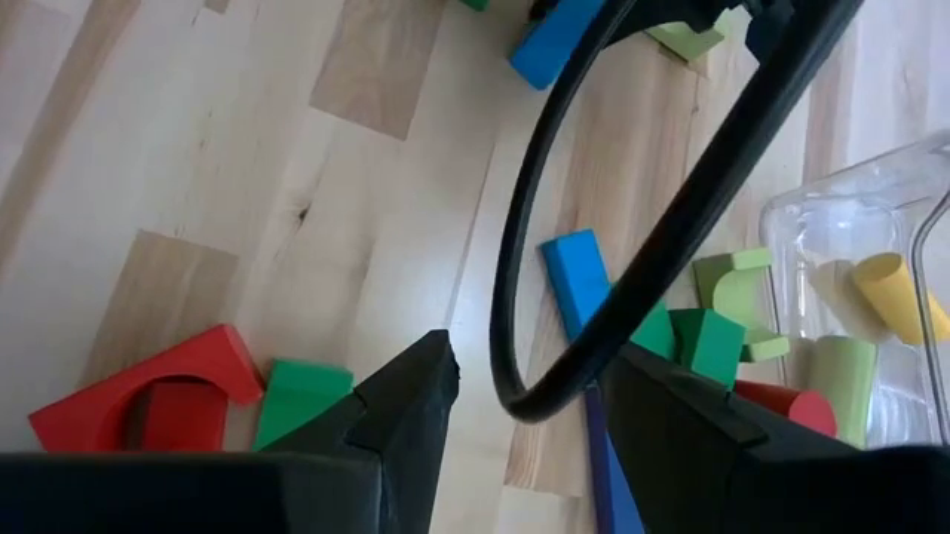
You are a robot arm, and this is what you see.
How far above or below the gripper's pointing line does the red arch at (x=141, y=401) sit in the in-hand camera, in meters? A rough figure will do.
down: 0.05 m
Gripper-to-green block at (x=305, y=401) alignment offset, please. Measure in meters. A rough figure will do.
left: 0.08 m, down: 0.05 m
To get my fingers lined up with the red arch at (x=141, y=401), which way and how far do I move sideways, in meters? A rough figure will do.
left: 0.13 m
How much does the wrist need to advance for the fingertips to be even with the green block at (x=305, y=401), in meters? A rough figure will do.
about 0.05 m
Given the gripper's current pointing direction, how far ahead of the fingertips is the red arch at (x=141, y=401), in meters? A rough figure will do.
about 0.05 m
